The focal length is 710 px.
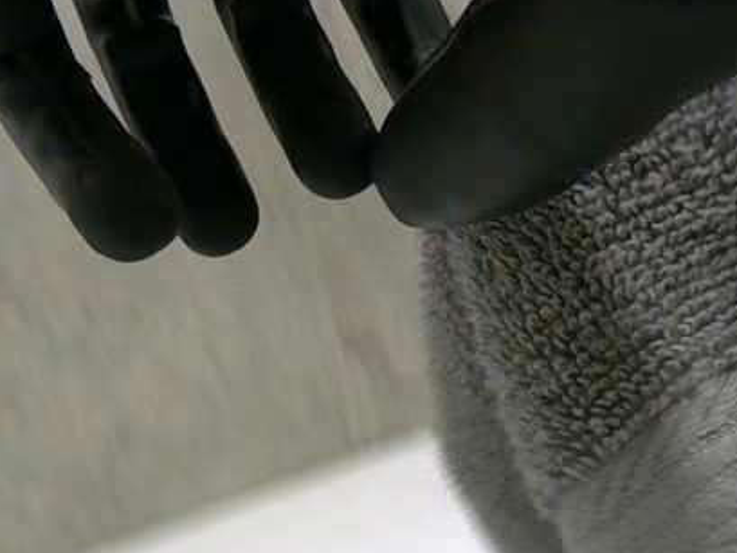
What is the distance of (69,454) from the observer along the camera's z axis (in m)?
0.614

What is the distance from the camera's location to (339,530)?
1.820 ft

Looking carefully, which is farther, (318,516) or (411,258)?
(411,258)

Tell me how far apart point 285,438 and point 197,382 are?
4.01 inches

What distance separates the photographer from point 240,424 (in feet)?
2.172

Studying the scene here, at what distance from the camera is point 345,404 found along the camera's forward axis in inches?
27.36

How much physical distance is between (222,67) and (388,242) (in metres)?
0.227

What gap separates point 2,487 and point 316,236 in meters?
0.353

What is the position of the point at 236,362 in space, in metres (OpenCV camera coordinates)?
(-0.123, 0.080, 0.656)

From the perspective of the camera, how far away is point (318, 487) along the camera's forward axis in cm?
65.0

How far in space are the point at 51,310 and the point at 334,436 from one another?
0.944 feet

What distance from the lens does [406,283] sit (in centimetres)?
70.6

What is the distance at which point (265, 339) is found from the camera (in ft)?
2.177

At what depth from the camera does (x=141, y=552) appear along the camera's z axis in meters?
0.610

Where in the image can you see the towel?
(692, 415)

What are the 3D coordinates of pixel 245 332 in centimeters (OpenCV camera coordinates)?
(-11.5, 5.2, 65.7)
